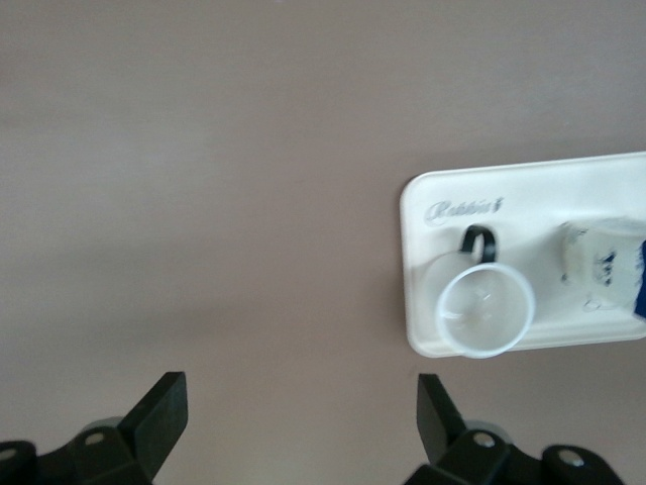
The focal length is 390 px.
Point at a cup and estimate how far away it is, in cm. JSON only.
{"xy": [482, 300], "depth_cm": 46.7}
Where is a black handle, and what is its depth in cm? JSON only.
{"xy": [474, 231], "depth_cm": 42.5}
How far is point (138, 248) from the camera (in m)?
0.460
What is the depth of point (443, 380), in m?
0.491
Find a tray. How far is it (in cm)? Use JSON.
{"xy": [526, 201], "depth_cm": 44.4}
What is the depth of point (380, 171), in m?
0.442
